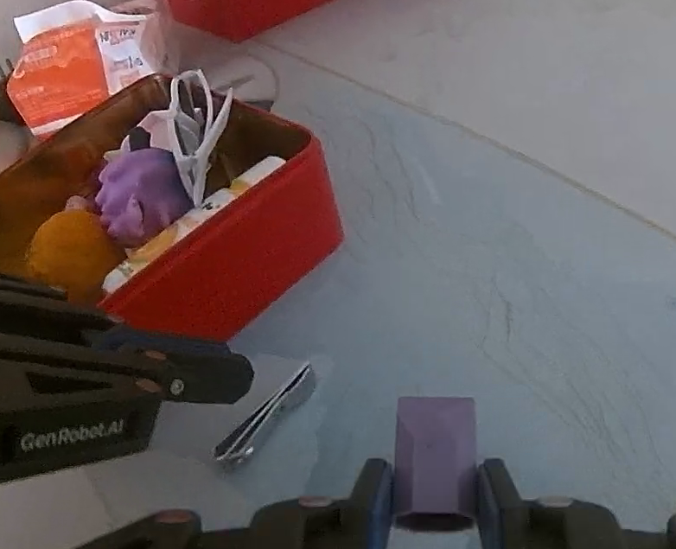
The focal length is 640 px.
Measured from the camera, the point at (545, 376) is 0.260 m away.
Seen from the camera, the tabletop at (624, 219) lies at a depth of 0.315 m.
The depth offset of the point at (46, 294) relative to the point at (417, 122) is -0.201 m.
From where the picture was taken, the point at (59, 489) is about 0.273 m away.
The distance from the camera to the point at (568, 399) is 0.249 m.
